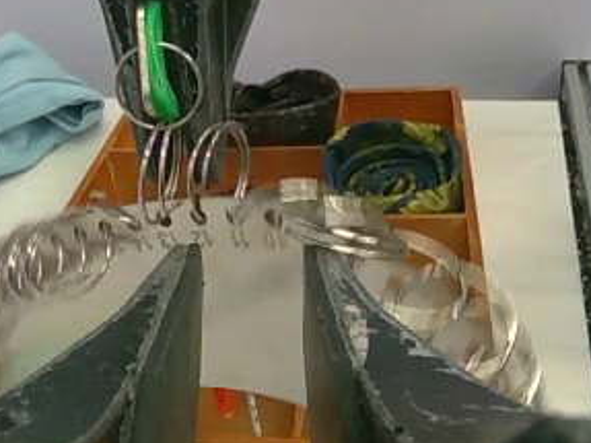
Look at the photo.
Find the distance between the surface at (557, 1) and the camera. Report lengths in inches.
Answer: Approximately 27.4 inches
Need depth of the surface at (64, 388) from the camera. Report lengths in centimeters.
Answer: Approximately 8.4 centimeters
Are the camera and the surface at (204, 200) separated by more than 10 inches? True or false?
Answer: False
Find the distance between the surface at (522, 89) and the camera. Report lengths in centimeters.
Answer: Approximately 75.1 centimeters
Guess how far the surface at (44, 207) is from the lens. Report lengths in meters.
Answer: Approximately 0.617 meters
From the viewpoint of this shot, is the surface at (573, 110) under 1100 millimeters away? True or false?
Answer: True
